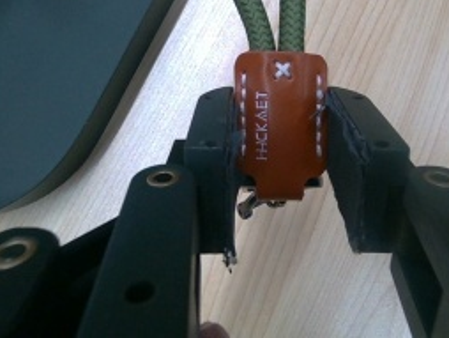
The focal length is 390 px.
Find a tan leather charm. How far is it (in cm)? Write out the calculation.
Location: (280, 76)
Edge pixels: (281, 52), (281, 199)
Span in pixels = 199 - 52 = 147 px
True span: about 4.0 cm
Distance = focal length * true span / span in pixels = 390 * 4.0 / 147 = 10.6 cm
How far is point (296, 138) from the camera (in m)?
0.10
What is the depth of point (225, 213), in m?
0.08
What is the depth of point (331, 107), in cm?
10.2
